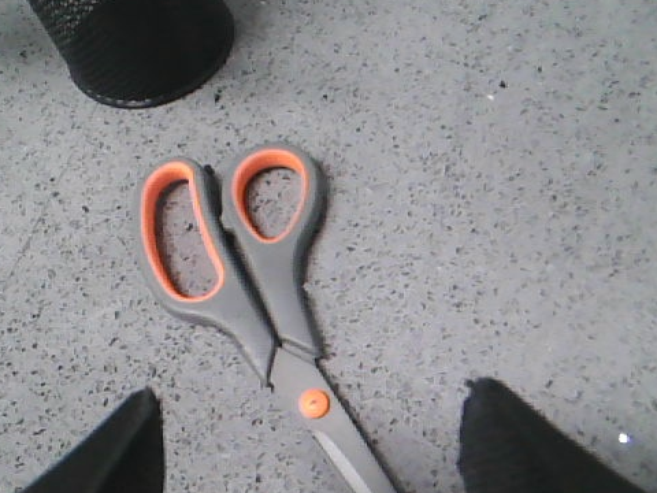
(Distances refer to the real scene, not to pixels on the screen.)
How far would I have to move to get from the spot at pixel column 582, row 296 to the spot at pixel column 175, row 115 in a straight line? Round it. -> Approximately 0.19 metres.
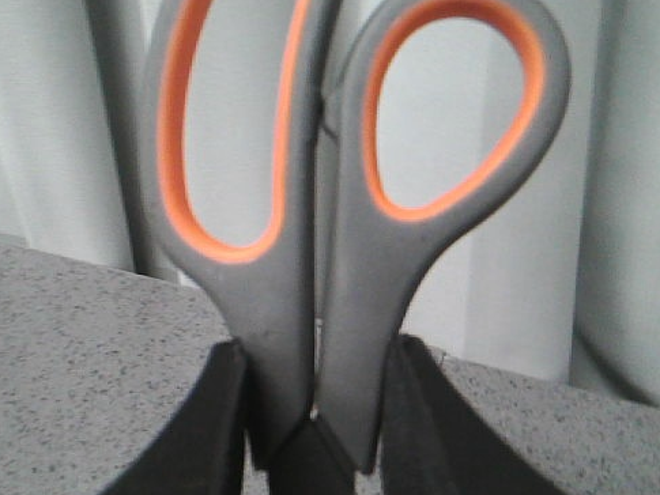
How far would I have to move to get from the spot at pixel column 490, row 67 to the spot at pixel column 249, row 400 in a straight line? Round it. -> Approximately 0.23 metres.
